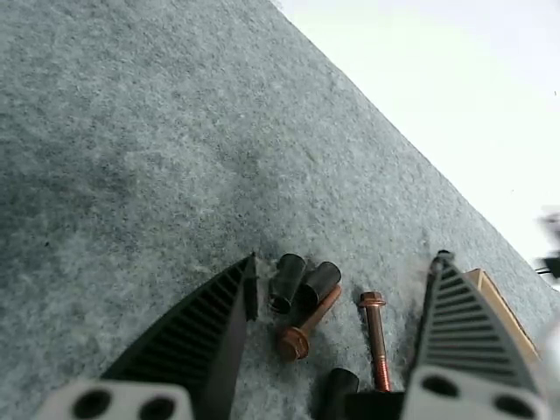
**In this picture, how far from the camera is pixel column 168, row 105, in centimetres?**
About 24.2 centimetres.

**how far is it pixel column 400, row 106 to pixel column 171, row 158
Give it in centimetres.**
About 32.9 centimetres.

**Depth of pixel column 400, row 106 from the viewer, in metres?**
About 0.467 metres.

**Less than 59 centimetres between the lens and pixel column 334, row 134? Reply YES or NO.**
YES.

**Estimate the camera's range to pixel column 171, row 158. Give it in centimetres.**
About 22.6 centimetres.

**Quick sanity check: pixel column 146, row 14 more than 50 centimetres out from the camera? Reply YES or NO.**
NO.

